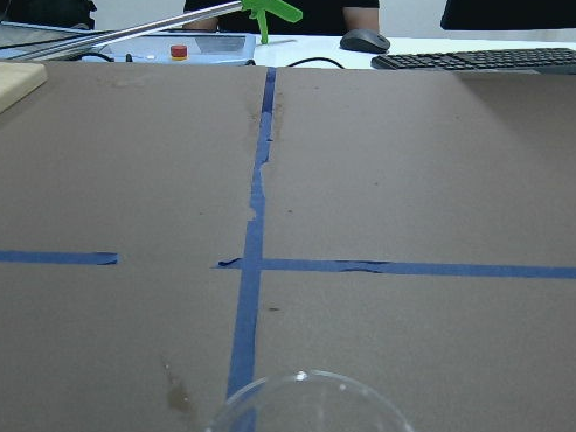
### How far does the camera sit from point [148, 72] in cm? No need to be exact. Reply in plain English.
It's roughly 60 centimetres from the lens.

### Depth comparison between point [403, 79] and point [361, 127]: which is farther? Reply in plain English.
My answer is point [403, 79].

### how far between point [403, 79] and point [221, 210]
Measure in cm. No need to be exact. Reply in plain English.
I get 35 centimetres.

